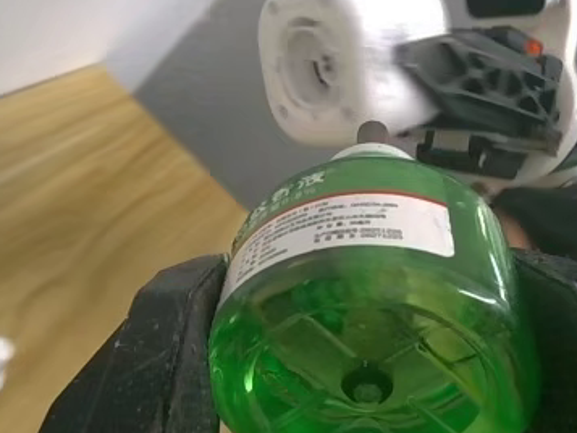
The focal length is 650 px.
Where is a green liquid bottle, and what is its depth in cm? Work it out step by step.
Location: (372, 356)
Endpoints: (210, 360), (515, 285)
Span in pixels = √((515 - 210)² + (360 - 285)²) = 314 px
Actual span ≈ 3.9 cm
Depth = focal length × actual span / span in pixels = 650 × 3.9 / 314 = 8.1 cm
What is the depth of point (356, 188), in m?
0.086
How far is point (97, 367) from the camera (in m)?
0.069
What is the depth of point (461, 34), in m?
0.199
